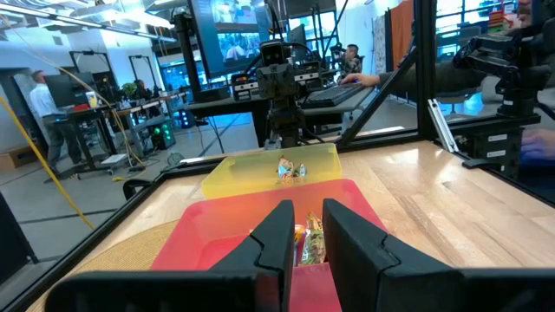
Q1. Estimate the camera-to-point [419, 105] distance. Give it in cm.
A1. 72.8

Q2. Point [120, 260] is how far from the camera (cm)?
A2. 44.3

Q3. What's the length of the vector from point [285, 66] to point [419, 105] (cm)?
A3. 39.8

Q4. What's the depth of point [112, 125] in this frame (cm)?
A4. 383.1

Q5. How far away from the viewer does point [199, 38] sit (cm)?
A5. 109.1

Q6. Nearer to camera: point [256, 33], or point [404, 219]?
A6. point [404, 219]

